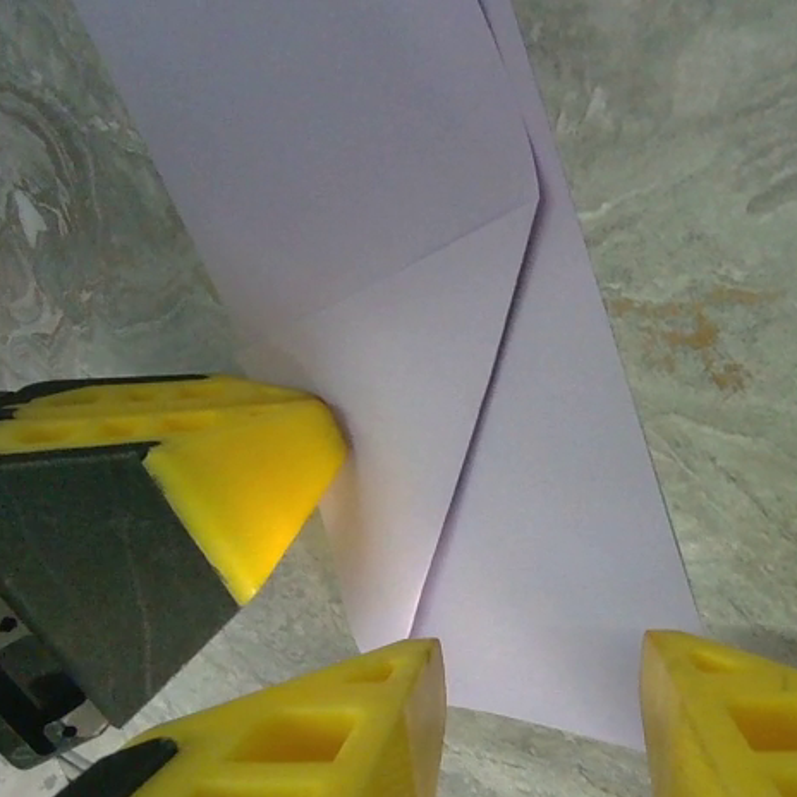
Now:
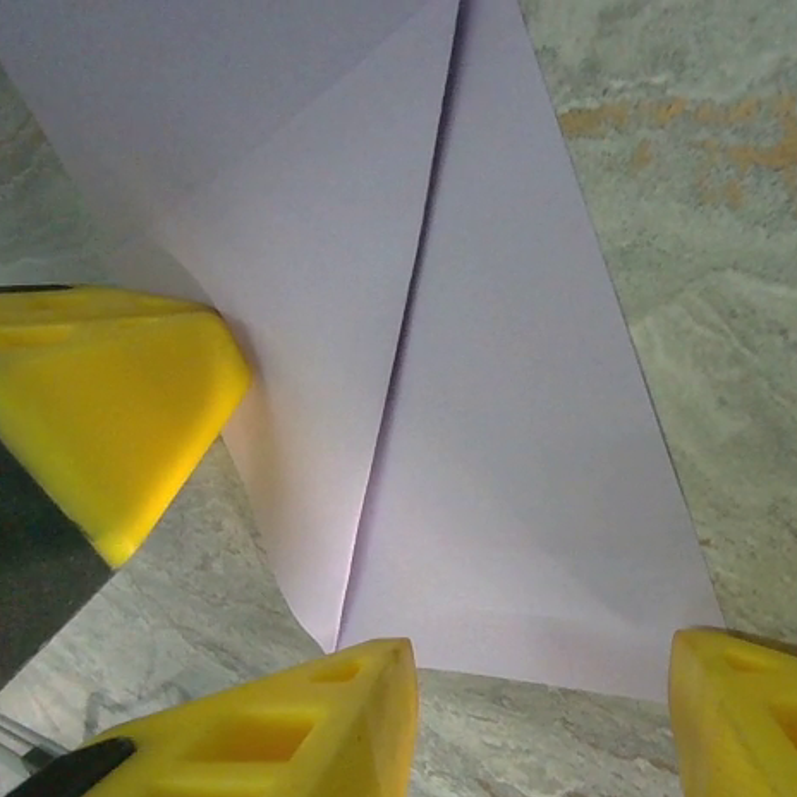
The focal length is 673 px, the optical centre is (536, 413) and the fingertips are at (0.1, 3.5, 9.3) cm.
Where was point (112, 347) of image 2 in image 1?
[247, 431]
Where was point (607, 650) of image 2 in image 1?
[610, 702]
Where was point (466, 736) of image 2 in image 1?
[502, 781]
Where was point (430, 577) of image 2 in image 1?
[476, 634]
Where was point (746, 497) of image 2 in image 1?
[699, 579]
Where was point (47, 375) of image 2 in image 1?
[202, 453]
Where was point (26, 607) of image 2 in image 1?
[174, 634]
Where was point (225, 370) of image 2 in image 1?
[328, 446]
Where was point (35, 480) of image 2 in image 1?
[189, 533]
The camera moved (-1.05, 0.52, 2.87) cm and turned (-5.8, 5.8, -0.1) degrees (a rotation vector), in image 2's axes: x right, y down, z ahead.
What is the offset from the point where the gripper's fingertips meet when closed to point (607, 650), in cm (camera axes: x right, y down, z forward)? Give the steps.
In image 1: (610, 702)
Lens distortion: small
Corrected for the turn = (610, 702) rotated by (5.8, -5.8, 0.1) degrees = (540, 623)
Parallax in x = 540 - 607 = -67 px
Pixels from centre = 540 - 536 = 4 px
Depth = (focal length * move right - pixels from centre * move ahead) / parallax = (673 * (-1.05) - 4 * 2.87) / (-67) = (-706.65 - 11.48) / (-67) = -718.13 / (-67) = 10.7 cm
Right of the camera = (x - centre x) * depth / focal length = (607 - 536) * 10.7 / 673 = 1.1 cm
Down from the camera = (y - centre y) * depth / focal length = (650 - 413) * 10.7 / 673 = 3.8 cm
From the fingertips = (right, down, depth) - fingertips = (1.1, 3.8, 10.7) - (0.1, 3.5, 9.3) = (1.0, 0.3, 1.4) cm
Between the fingers? maybe
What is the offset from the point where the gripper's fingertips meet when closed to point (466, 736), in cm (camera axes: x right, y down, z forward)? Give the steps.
In image 1: (502, 781)
Lens distortion: small
Corrected for the turn = (502, 781) rotated by (5.8, -5.8, 0.1) degrees = (436, 700)
Parallax in y = 700 - 736 = -36 px
Pixels from centre = 700 - 413 = 287 px
Depth = (focal length * move down - pixels from centre * move ahead) / parallax = (673 * 0.52 - 287 * 2.87) / (-36) = (349.96 - 823.69) / (-36) = -473.73 / (-36) = 13.2 cm
Right of the camera = (x - centre x) * depth / focal length = (466 - 536) * 13.2 / 673 = -1.4 cm
Down from the camera = (y - centre y) * depth / focal length = (736 - 413) * 13.2 / 673 = 6.3 cm
From the fingertips = (right, down, depth) - fingertips = (-1.4, 6.3, 13.2) - (0.1, 3.5, 9.3) = (-1.5, 2.8, 3.9) cm
Between the fingers? no
